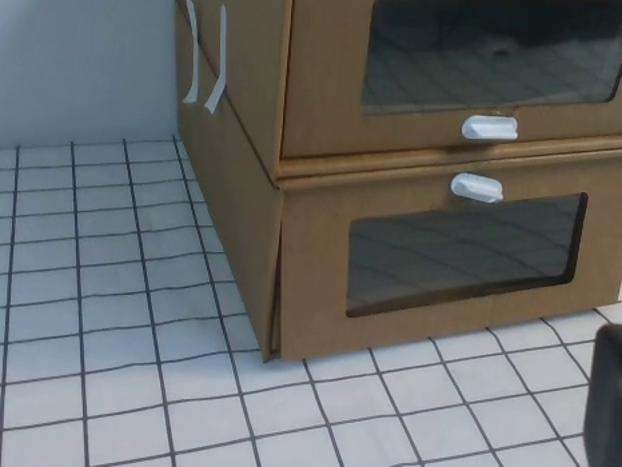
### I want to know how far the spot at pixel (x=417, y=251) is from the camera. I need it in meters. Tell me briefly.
From the lens, the spot at pixel (x=417, y=251) is about 0.544 metres away.

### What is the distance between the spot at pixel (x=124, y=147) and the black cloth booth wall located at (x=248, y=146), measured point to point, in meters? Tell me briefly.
No black cloth booth wall in view, so I can't say.

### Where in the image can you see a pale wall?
(x=50, y=4)

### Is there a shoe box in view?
Yes

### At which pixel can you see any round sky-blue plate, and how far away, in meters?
I can't find the round sky-blue plate in this picture.

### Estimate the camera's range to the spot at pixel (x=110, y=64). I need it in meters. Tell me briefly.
Along the camera's viewing axis, the spot at pixel (x=110, y=64) is 0.778 metres out.

